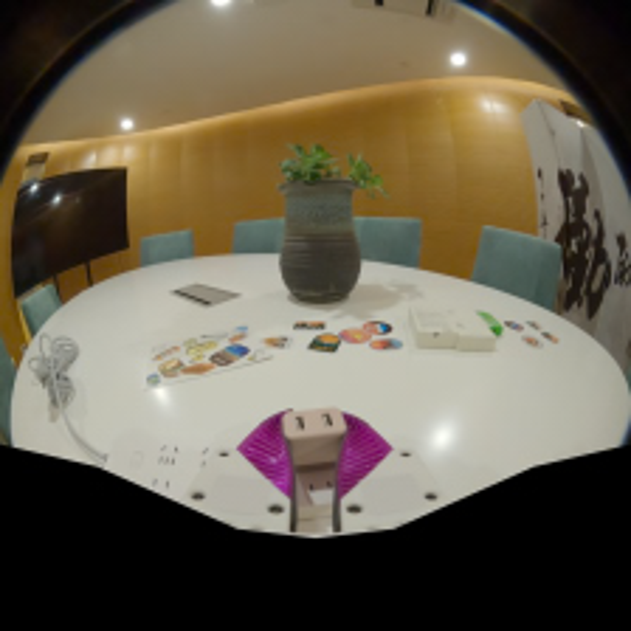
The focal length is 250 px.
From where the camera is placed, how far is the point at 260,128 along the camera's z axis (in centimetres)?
245.6

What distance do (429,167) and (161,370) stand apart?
8.715 feet

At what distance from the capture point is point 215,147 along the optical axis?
2.506m

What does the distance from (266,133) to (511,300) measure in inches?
126.51

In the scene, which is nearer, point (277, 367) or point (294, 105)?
point (277, 367)

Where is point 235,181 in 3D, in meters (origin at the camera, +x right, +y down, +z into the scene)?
(-1.036, -1.707, 2.718)

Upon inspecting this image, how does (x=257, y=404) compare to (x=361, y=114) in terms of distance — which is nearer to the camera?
(x=257, y=404)

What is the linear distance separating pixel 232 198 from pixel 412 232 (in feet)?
8.040

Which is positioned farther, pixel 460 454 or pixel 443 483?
pixel 460 454

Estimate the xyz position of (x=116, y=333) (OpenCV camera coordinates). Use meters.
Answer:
(-0.481, 0.047, 0.447)

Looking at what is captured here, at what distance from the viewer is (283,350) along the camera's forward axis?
1.270 feet

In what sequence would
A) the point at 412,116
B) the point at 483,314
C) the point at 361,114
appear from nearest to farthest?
the point at 483,314 → the point at 412,116 → the point at 361,114

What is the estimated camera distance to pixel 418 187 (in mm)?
2119

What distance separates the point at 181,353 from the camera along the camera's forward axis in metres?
0.377

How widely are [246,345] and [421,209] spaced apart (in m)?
2.424

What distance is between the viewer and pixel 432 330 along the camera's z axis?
1.194ft

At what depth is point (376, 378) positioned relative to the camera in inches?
12.17

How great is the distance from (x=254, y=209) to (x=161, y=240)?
1.536 meters

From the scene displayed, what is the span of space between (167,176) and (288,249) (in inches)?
124.52

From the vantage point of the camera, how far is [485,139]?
142.7 centimetres

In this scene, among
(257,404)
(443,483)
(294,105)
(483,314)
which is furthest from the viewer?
(294,105)

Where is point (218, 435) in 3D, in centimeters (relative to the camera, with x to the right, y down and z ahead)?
(-10.2, 12.6, 22.0)

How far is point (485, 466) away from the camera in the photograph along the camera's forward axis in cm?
15.3
